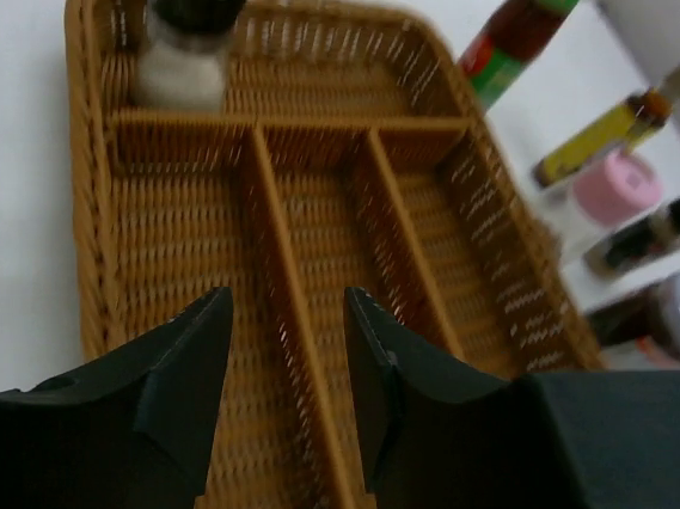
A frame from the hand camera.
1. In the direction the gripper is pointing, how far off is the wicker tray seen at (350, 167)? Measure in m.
Close to 0.187 m.
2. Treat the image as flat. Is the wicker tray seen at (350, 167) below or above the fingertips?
In the image, the wicker tray seen at (350, 167) is above the fingertips.
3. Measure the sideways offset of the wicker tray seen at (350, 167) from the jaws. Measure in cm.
From here, 4.2 cm right.
